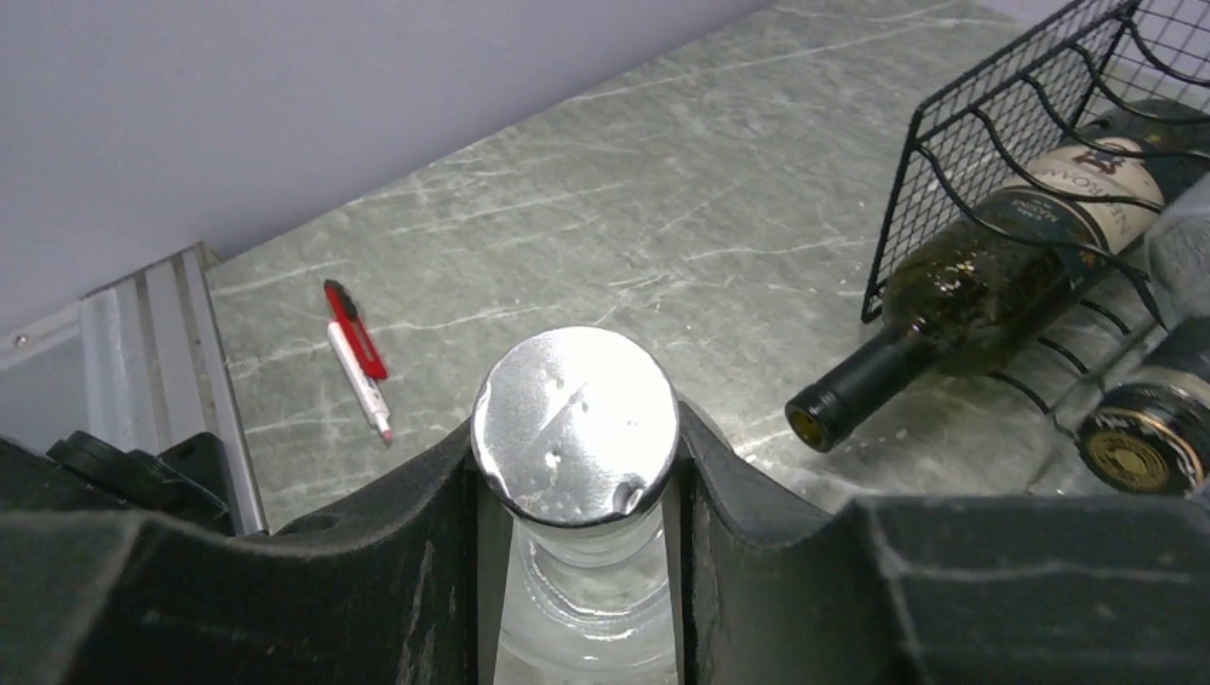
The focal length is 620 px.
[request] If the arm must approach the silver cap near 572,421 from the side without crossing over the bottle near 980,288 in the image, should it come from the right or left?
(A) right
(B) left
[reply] B
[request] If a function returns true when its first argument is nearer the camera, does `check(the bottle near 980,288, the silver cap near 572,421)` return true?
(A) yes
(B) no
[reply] B
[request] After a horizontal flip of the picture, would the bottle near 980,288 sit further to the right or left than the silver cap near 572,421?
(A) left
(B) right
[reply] A
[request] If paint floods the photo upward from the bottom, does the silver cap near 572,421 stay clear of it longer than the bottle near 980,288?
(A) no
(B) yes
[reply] A
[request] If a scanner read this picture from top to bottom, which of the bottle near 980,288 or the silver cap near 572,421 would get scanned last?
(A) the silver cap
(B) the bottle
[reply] A
